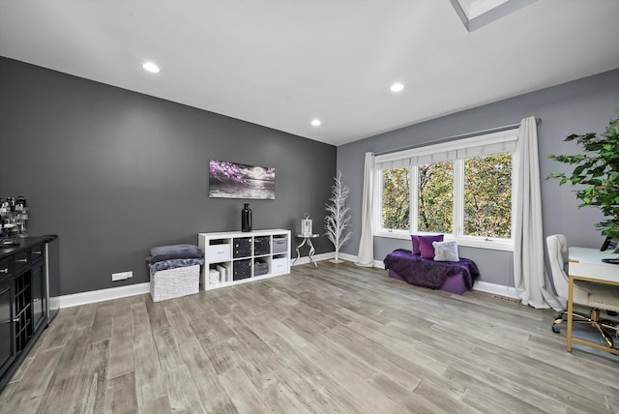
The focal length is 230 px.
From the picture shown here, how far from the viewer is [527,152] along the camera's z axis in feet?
9.64

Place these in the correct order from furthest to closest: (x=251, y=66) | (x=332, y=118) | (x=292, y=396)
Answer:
(x=332, y=118)
(x=251, y=66)
(x=292, y=396)

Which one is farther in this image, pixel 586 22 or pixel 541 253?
pixel 541 253

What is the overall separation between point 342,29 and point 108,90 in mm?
2943

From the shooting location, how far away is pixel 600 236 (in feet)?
8.32

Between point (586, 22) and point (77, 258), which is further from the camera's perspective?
point (77, 258)

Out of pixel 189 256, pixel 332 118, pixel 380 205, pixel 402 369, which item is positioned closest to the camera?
pixel 402 369

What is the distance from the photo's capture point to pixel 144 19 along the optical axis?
1.89 m

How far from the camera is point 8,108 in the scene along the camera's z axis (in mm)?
2398

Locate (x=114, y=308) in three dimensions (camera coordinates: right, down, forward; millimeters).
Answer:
(-2224, 1153, 2629)

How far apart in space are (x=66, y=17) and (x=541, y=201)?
521cm

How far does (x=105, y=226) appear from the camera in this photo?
2.87m

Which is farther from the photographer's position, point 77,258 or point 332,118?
point 332,118

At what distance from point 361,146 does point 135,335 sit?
4743 mm

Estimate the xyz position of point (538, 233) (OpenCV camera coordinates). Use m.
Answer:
(2.81, 0.33, 2.83)

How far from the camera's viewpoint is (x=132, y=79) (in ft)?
9.12

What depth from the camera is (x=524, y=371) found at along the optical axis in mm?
1679

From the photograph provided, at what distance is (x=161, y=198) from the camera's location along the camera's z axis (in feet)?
10.7

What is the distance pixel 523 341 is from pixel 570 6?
2.74 meters

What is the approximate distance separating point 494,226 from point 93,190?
542cm

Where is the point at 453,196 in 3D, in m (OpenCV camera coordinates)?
(2.35, -0.17, 3.78)

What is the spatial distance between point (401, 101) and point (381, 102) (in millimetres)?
279

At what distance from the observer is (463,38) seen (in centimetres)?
205
